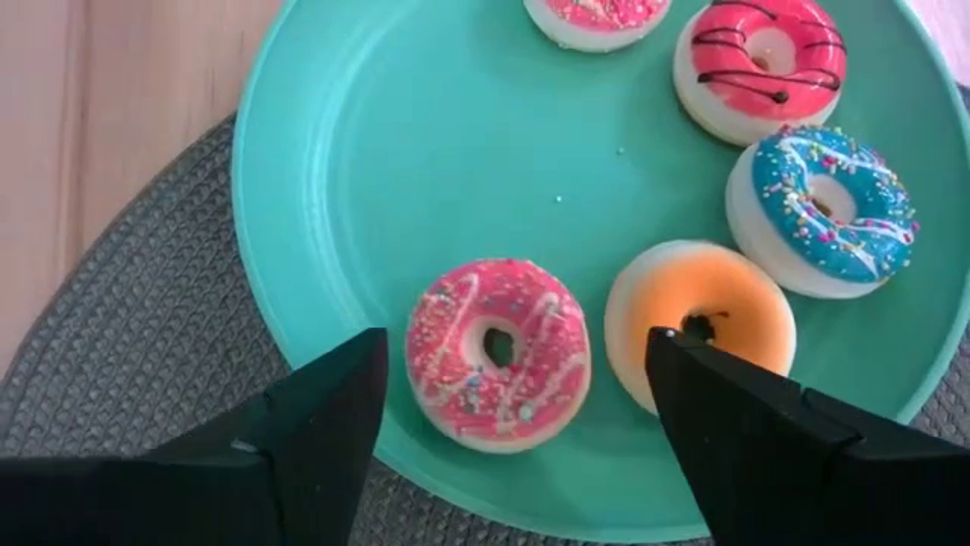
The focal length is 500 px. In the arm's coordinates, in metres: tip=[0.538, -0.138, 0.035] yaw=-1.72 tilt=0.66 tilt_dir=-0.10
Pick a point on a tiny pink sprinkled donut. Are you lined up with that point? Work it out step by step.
Tiny pink sprinkled donut: at (499, 352)
Going straight down, the gripper lands at: (527, 360)
Offset right in the picture: about -0.007 m
Offset up in the picture: about 0.003 m
Picture right, in the arm's axes = (cos(yaw), sin(yaw)) = (cos(-1.72), sin(-1.72)) = (-0.149, -0.989)
Picture up, in the arm's axes = (-sin(yaw), cos(yaw)) = (0.989, -0.149)
Move = offset right * picture right + offset up * picture up = -0.007 * (-0.149, -0.989) + 0.003 * (0.989, -0.149) = (0.004, 0.006) m
New position = tip + move = (0.538, -0.138) + (0.004, 0.006) = (0.542, -0.132) m
Distance to move = sqrt(0.004^2 + 0.006^2) = 0.007 m
Lined up (within 0.02 m)? 0.007 < 0.02, so yes
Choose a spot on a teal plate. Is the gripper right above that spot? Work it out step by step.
Teal plate: at (350, 182)
Going straight down, the gripper lands at: (527, 360)
Offset right in the picture: about -0.052 m
Offset up in the picture: about 0.056 m
Picture right, in the arm's axes = (cos(yaw), sin(yaw)) = (cos(-1.72), sin(-1.72)) = (-0.149, -0.989)
Picture up, in the arm's axes = (-sin(yaw), cos(yaw)) = (0.989, -0.149)
Move = offset right * picture right + offset up * picture up = -0.052 * (-0.149, -0.989) + 0.056 * (0.989, -0.149) = (0.063, 0.043) m
New position = tip + move = (0.538, -0.138) + (0.063, 0.043) = (0.601, -0.095) m
Distance to move = sqrt(0.063^2 + 0.043^2) = 0.076 m
Lined up (within 0.02 m)? 0.076 >= 0.02, so no
